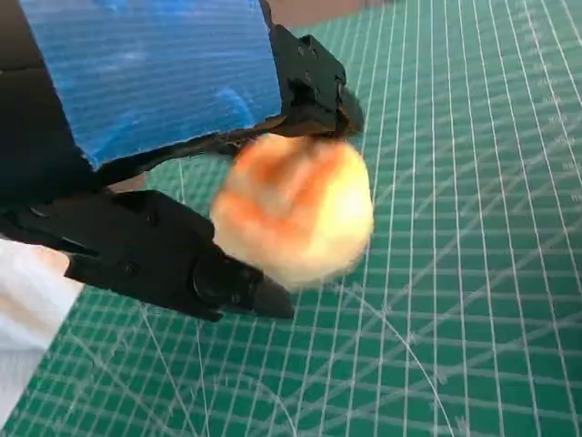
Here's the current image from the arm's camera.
Operator: Could you estimate how far the spot at pixel 208,326 is from the camera? Reply in plain English.
Robot: 151 mm, roughly.
Operator: Could you estimate how far the spot at pixel 116,330 is from the camera? Reply in plain English.
Robot: 171 mm, roughly.
Operator: Could you estimate how far the spot at pixel 90,324 is from the camera? Reply in plain English.
Robot: 180 mm, roughly.
Operator: Tell me the distance between the spot at pixel 90,324 and the spot at pixel 208,326. Reply in plain English.
Robot: Roughly 74 mm.
